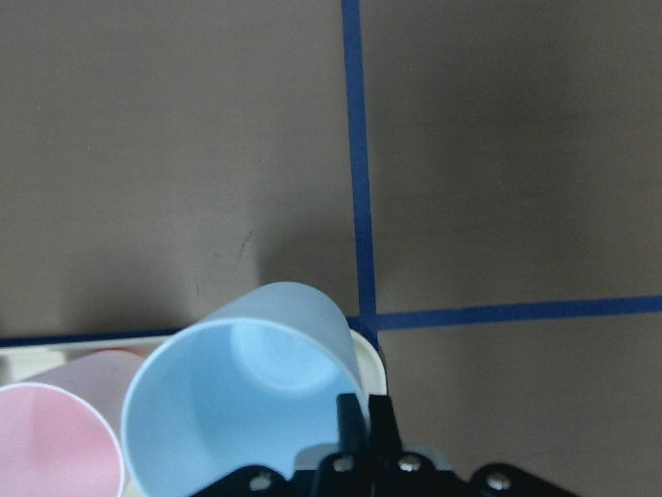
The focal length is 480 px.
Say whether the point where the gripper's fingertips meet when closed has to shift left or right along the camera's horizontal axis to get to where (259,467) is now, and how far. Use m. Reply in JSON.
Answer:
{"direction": "left", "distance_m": 0.029}

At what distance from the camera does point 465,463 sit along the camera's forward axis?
29.2 centimetres

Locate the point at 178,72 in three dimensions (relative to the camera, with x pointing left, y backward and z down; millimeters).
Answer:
(87, -270, -100)

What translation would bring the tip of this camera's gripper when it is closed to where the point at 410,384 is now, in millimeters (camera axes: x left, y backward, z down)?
(-33, -127, 23)

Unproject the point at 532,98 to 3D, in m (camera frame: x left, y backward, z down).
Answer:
(-0.112, -0.270, -0.085)

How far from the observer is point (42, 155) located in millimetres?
275

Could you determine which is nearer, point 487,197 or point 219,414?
point 219,414

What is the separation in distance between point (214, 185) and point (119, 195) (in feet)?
0.18

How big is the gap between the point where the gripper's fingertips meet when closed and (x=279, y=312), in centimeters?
4.8

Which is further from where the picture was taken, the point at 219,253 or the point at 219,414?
the point at 219,253

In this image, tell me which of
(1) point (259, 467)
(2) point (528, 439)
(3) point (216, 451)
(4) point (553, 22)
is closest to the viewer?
(1) point (259, 467)

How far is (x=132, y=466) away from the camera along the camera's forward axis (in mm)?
156

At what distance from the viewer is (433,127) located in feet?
0.89

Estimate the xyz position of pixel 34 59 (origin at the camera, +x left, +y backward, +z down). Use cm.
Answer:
(16.9, -27.0, -10.8)

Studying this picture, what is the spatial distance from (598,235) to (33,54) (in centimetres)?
33.8

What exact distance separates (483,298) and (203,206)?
0.564 feet

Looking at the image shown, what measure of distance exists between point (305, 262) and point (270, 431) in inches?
4.01

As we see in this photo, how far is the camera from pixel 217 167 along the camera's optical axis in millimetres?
275

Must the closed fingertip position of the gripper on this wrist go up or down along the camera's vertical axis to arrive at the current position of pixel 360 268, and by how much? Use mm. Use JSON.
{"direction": "up", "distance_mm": 47}

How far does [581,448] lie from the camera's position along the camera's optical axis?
29.0 cm

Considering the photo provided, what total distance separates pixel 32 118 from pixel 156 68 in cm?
7.7

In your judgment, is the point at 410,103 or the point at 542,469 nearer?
the point at 410,103

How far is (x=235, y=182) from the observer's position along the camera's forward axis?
276mm

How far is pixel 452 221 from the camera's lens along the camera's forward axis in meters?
0.28

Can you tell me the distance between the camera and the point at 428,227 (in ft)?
0.91

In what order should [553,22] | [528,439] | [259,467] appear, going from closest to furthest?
[259,467] → [553,22] → [528,439]

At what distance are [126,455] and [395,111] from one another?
8.35 inches
